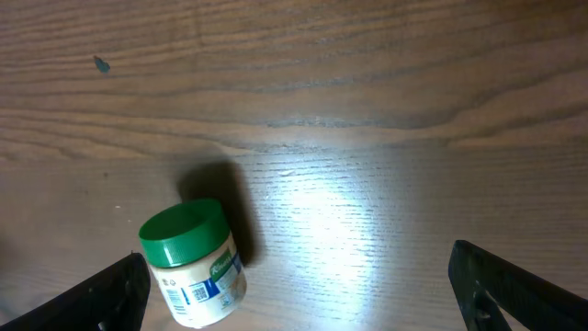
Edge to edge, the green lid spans 6.1 cm.
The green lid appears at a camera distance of 20.8 cm.
